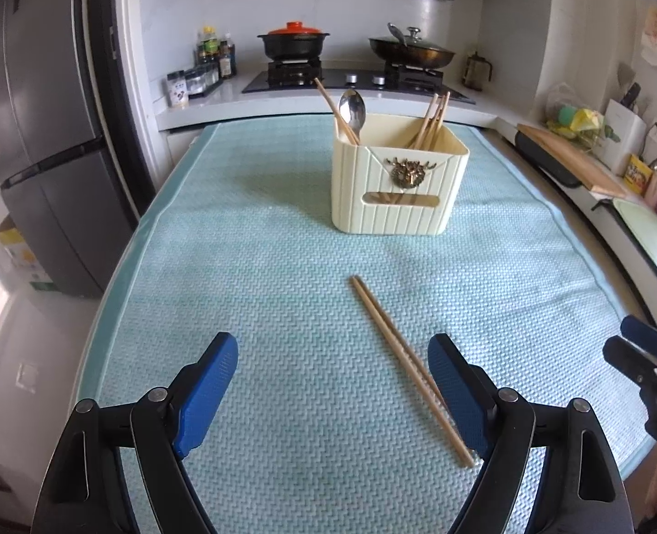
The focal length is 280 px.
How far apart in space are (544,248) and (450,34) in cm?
118.6

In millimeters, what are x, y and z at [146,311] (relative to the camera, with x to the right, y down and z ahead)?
(-210, 52, 276)

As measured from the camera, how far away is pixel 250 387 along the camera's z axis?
0.757 ft

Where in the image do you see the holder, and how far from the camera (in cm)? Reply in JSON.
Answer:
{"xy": [398, 187], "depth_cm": 31.0}

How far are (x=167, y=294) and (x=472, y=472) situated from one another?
36.4 cm

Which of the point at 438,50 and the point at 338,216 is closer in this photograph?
the point at 338,216

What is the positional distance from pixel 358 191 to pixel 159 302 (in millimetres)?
267

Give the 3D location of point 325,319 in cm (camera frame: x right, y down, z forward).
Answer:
(-0.3, 5.3, 28.1)

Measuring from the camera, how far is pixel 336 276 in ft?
1.049

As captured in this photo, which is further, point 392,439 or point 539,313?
point 539,313

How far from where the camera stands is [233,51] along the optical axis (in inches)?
34.82

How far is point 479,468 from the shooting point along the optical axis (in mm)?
170

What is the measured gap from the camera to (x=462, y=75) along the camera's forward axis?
1.033 meters

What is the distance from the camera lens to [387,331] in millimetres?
265

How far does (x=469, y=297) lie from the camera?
0.981ft

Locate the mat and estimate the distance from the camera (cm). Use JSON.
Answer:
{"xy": [251, 251], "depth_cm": 34.6}

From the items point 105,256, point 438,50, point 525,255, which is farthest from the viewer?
point 105,256

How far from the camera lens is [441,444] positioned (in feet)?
0.625

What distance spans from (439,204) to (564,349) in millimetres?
246
